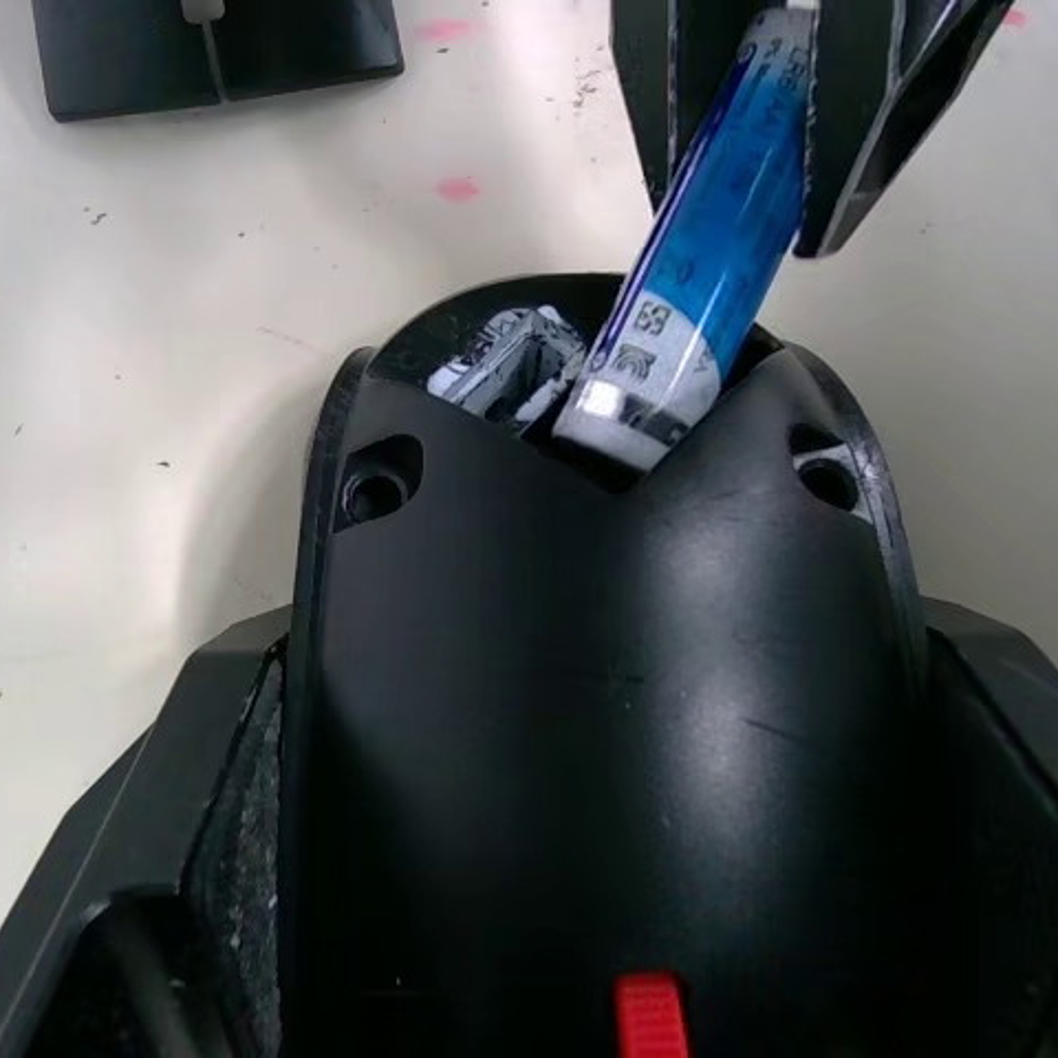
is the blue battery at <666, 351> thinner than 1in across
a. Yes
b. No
a
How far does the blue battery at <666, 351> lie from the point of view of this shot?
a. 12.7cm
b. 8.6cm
b
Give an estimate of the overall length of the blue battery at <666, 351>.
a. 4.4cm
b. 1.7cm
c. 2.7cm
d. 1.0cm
a
